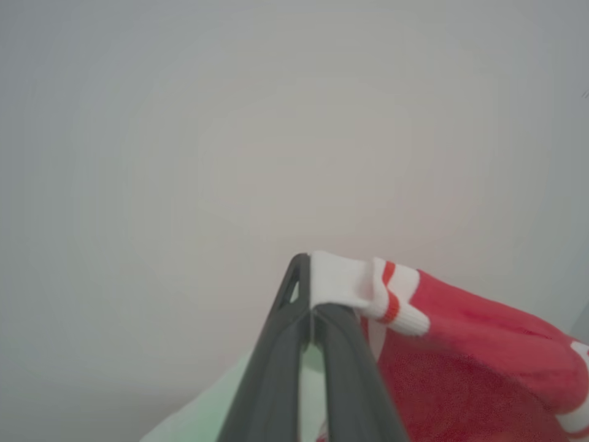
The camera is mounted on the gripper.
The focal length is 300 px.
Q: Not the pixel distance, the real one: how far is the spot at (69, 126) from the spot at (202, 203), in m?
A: 0.112 m
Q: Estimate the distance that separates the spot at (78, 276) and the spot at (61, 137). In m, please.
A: 0.113 m
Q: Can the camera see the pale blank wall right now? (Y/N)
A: Y
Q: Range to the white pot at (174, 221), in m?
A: This photo doesn't show any white pot.
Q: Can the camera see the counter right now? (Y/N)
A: N
